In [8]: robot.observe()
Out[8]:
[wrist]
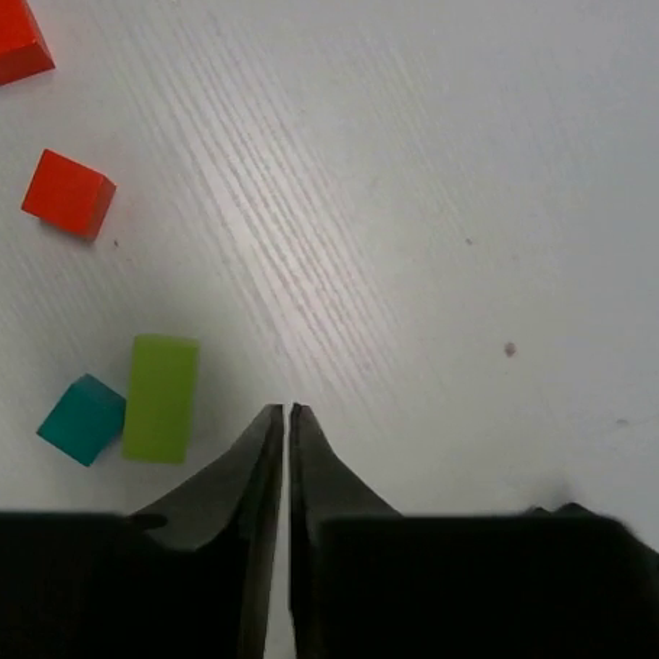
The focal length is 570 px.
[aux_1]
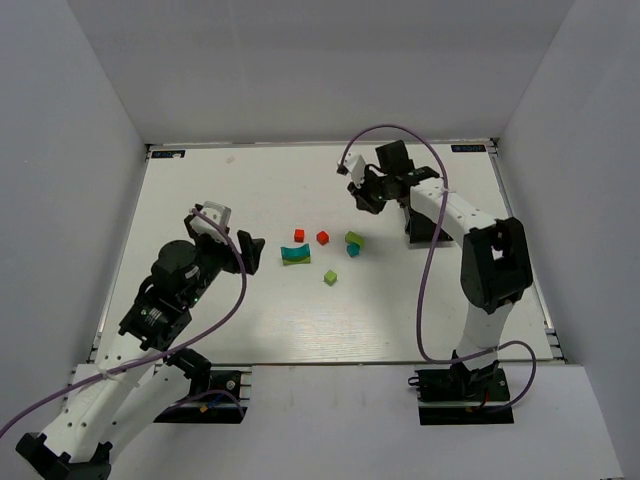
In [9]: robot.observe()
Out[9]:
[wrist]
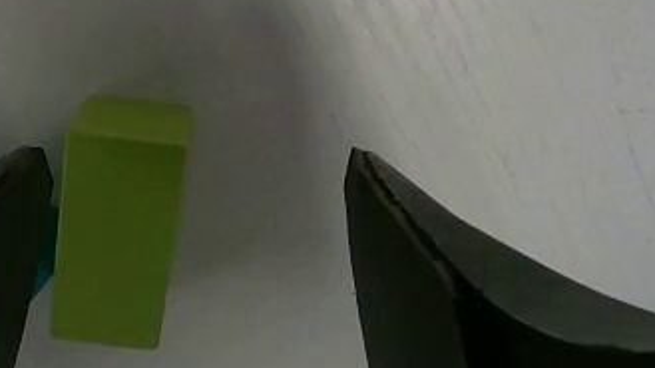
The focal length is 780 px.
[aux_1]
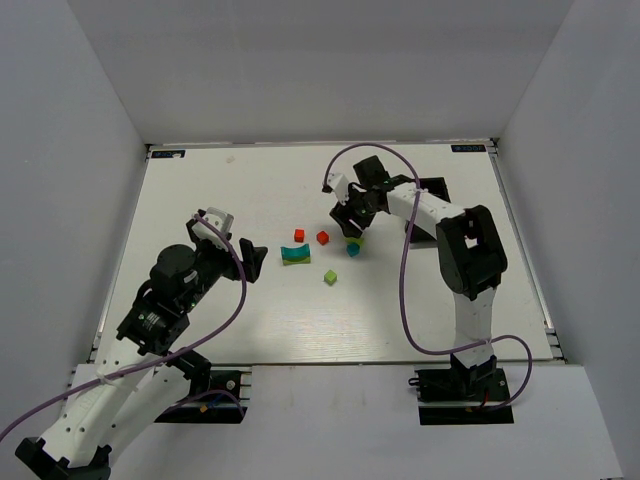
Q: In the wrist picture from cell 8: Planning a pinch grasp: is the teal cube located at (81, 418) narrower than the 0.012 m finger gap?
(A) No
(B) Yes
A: (A)
